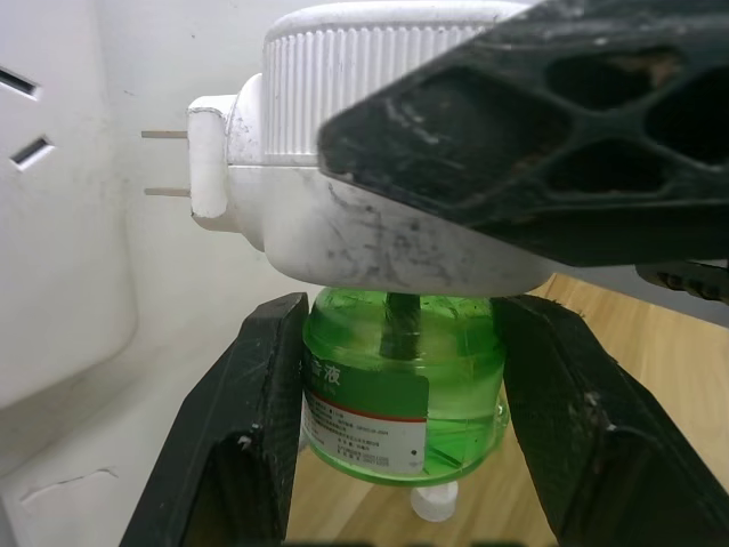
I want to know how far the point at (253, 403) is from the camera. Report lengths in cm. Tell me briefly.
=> 6.3 cm, roughly.
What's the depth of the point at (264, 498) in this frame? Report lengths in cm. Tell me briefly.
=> 6.3 cm from the camera.
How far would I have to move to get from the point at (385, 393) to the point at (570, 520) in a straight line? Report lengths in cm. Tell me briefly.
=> That's roughly 3.3 cm.
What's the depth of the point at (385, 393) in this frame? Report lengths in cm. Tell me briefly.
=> 7.4 cm, roughly.
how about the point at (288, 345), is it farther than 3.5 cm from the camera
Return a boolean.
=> true
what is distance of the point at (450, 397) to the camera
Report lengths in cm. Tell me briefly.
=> Around 7.5 cm.
